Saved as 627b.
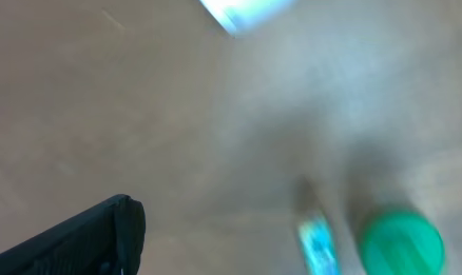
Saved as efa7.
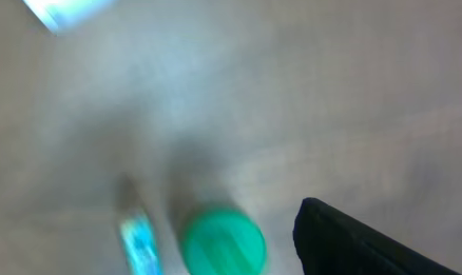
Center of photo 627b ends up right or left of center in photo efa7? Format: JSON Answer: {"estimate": "left"}
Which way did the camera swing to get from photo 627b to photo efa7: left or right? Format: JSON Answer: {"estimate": "right"}
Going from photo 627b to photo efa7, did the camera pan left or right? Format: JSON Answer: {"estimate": "right"}
